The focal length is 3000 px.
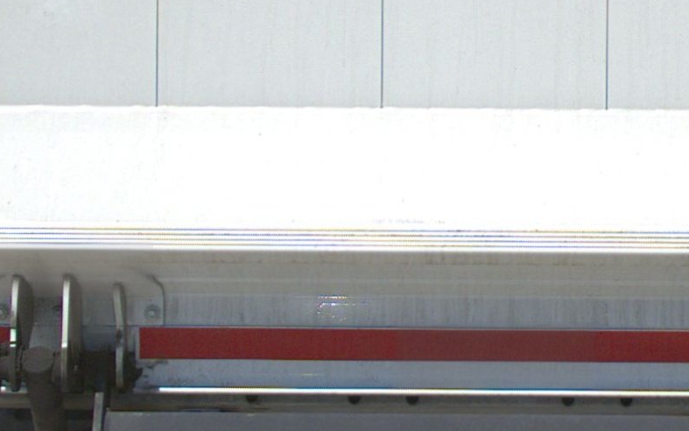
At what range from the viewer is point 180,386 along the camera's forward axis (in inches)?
184

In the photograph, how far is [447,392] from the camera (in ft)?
15.9

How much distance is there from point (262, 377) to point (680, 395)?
0.65 metres

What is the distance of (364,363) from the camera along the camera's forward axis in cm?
465

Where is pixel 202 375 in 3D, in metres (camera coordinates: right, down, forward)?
(-0.22, 0.25, 4.66)

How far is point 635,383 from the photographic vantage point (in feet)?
15.2

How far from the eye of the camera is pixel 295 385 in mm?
4652

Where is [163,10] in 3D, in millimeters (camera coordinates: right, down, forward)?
(-294, -330, 4885)

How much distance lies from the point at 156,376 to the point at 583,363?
28.0 inches

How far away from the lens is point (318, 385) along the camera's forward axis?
465 centimetres

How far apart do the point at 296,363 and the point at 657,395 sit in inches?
22.1

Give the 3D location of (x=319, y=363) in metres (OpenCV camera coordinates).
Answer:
(-0.04, 0.23, 4.66)

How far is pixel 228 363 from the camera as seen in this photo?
4657 millimetres

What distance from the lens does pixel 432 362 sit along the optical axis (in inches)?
183

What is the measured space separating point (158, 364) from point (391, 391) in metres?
0.36

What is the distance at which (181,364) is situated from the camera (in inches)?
183
